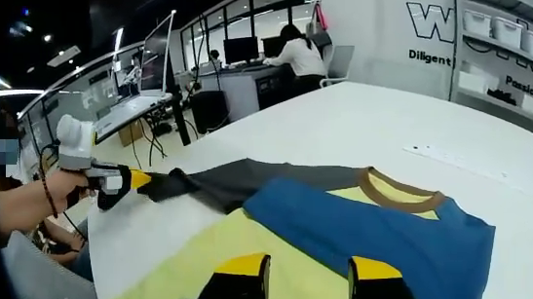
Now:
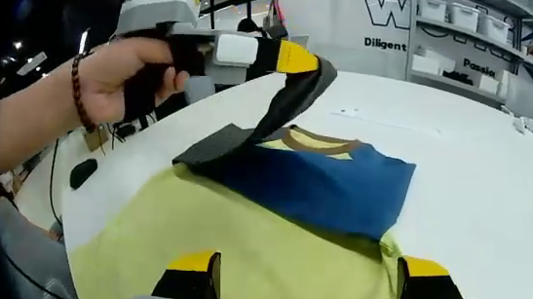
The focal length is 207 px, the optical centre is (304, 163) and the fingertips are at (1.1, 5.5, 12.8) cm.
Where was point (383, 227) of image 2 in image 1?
out of view
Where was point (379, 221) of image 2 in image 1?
out of view
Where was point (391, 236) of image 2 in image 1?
out of view
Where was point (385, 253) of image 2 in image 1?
out of view
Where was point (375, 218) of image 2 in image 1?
out of view
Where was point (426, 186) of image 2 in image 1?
[506, 254]
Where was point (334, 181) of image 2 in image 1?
[426, 253]
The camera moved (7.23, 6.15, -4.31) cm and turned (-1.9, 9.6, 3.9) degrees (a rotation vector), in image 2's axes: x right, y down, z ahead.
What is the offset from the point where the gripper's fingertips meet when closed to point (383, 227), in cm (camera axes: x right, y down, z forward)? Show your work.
In image 1: out of view, so can't triangulate
Depth ~ 17.6 cm
Right of the camera ~ 7.4 cm
Down from the camera ~ 5.9 cm
From the fingertips = (right, down, depth) - fingertips = (7.4, 5.9, 17.6) - (1.1, 5.5, 12.8) = (6.3, 0.4, 4.8) cm
Between the fingers? no
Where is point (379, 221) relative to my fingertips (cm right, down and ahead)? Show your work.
In image 1: out of view, so can't triangulate
Depth ~ 18.6 cm
Right of the camera ~ 7.3 cm
Down from the camera ~ 5.6 cm
From the fingertips = (right, down, depth) - fingertips = (7.3, 5.6, 18.6) - (1.1, 5.5, 12.8) = (6.2, 0.1, 5.8) cm
Between the fingers? no
